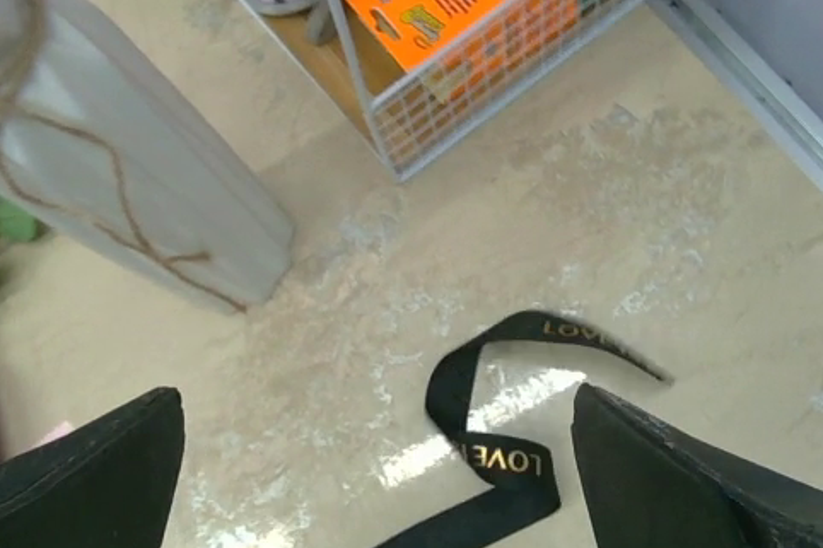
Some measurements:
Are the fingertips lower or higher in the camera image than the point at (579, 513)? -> higher
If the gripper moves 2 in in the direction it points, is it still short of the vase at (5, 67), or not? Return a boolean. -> true
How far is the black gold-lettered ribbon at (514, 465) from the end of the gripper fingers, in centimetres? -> 21.7 cm
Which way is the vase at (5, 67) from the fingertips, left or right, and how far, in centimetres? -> left: 11.5 cm
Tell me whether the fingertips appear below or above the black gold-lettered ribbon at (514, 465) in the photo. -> above
